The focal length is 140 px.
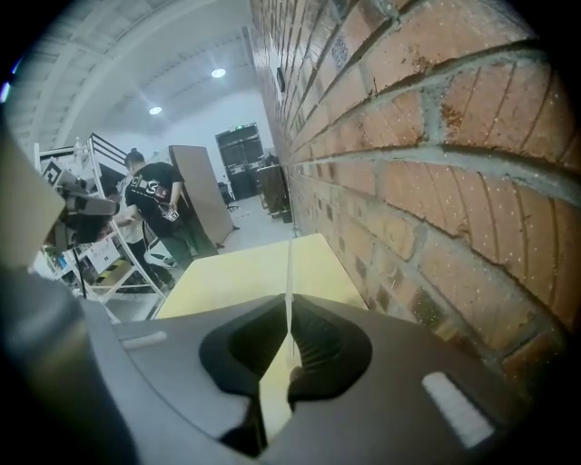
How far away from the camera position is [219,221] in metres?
2.463

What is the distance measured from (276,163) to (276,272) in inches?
134.52

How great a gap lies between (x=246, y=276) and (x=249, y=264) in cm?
5.9

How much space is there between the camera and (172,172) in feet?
3.445

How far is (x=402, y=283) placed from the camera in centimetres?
13.5

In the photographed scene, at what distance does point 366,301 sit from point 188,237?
172.5 centimetres

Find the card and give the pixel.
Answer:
(290, 264)

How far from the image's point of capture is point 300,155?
59.2 centimetres

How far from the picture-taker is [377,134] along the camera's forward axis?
0.122 meters

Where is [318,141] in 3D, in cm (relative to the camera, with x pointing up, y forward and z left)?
(22.2, 31.3, -7.2)

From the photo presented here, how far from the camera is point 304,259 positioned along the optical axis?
17.53 inches

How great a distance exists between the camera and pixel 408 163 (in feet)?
0.316

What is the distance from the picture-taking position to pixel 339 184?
268mm

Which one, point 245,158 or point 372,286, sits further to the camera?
point 245,158

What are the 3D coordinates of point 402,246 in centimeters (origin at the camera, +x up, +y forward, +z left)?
(-2.1, 13.0, -12.8)

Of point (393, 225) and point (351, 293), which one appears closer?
point (393, 225)

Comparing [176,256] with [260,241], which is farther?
[260,241]

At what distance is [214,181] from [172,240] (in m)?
1.684
